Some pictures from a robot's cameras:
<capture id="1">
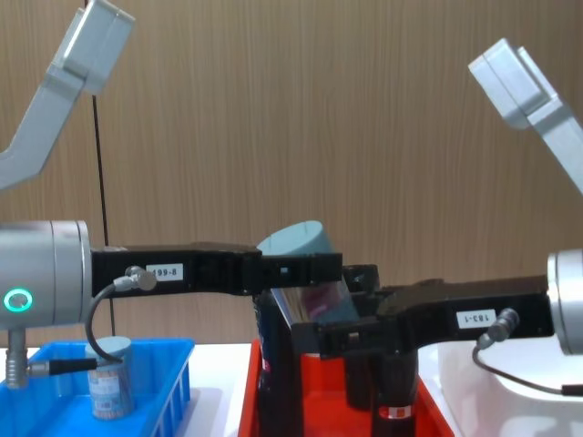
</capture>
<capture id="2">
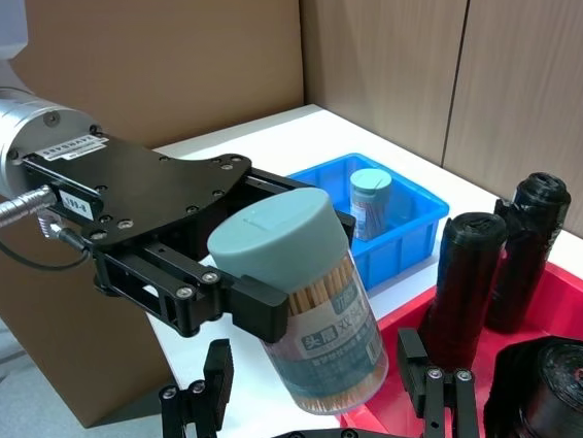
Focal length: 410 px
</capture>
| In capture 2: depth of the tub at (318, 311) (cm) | 14.2 |
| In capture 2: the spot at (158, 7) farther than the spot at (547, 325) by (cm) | 29.9 |
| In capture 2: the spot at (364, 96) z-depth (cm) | 75.9 |
